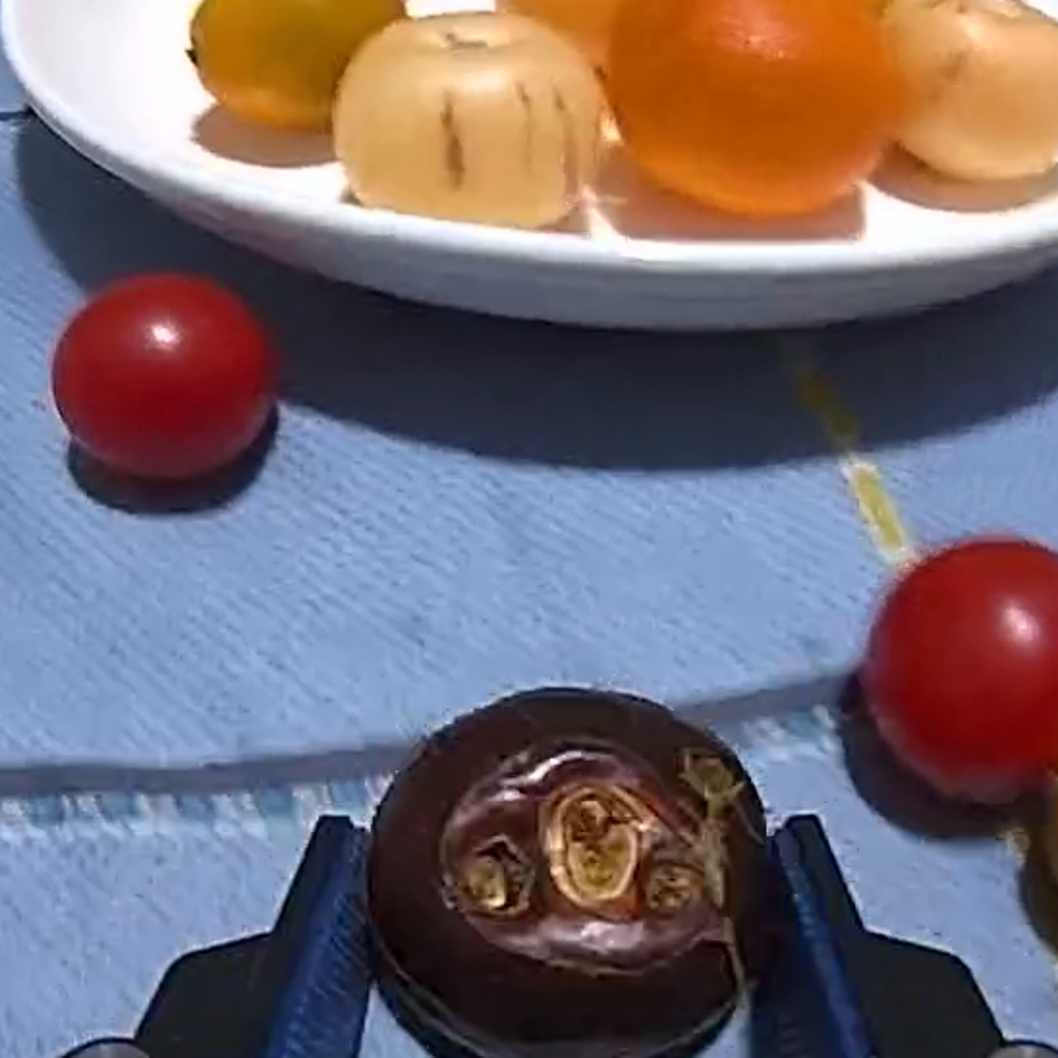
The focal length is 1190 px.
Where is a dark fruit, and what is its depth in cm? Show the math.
Position in the image: (564, 860)
Edges: (367, 894), (765, 894)
Apparent span = 765 - 367 = 398 px
Physical span ≈ 3.8 cm
Distance from the camera = focal length * physical span / apparent span = 1190 * 3.8 / 398 = 11.4 cm
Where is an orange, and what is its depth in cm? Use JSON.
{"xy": [748, 76], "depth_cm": 16.4}
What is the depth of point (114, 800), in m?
0.13
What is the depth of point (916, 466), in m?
0.17
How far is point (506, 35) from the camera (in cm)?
16.6
